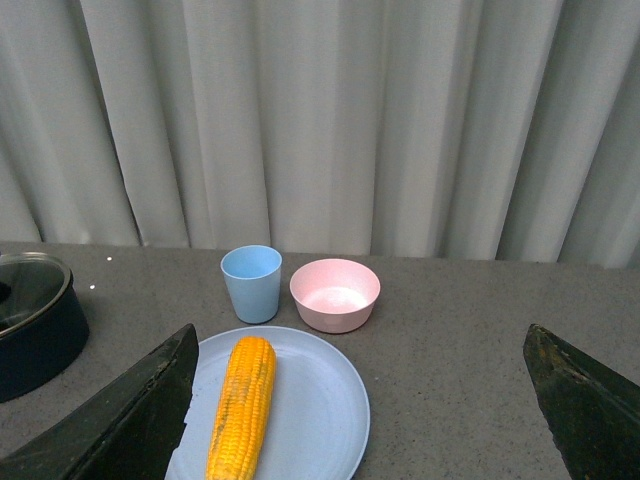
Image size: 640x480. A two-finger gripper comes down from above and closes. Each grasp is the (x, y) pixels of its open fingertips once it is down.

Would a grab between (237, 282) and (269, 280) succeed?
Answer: No

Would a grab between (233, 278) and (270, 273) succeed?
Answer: No

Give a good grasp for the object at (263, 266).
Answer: [[219, 283], [287, 275]]

